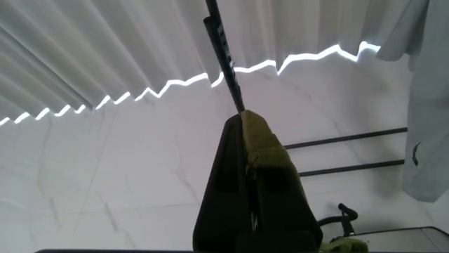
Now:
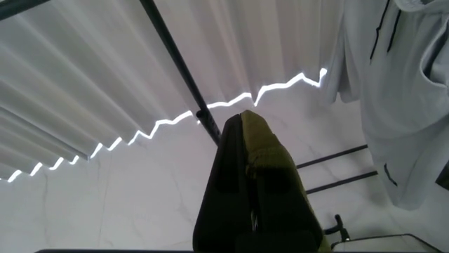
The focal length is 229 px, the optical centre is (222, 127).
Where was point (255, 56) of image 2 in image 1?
[287, 14]
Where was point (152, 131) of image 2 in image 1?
[162, 90]
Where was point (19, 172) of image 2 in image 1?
[27, 115]
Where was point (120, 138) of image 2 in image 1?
[128, 93]
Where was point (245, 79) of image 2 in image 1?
[272, 44]
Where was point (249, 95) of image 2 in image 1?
[273, 63]
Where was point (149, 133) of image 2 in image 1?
[158, 92]
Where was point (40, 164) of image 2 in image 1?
[47, 109]
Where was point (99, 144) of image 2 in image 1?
[107, 96]
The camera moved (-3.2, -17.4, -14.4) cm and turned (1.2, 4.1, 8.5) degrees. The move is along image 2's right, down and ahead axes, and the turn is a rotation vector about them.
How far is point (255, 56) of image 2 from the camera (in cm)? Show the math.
Match in image 1: (287, 14)
Lens distortion: small
Corrected for the turn = (287, 14) rotated by (-1.2, -4.1, -8.5) degrees = (253, 15)
Parallax in y = 15 - 56 = -41 px
Pixels from centre = 15 - 127 = -112 px
Depth = (focal length · move down - pixels from centre · move ahead) / parallax = (229 · (-17.4) - (-112) · (-14.4)) / (-41) = (-3984.6 - 1612.8) / (-41) = -5597.4 / (-41) = 136.5 cm
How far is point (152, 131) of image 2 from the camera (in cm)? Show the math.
Match in image 1: (162, 90)
Lens distortion: small
Corrected for the turn = (162, 90) rotated by (-1.2, -4.1, -8.5) degrees = (140, 105)
Parallax in y = 105 - 131 = -26 px
Pixels from centre = 105 - 127 = -22 px
Depth = (focal length · move down - pixels from centre · move ahead) / parallax = (229 · (-17.4) - (-22) · (-14.4)) / (-26) = (-3984.6 - 316.8) / (-26) = -4301.4 / (-26) = 165.4 cm
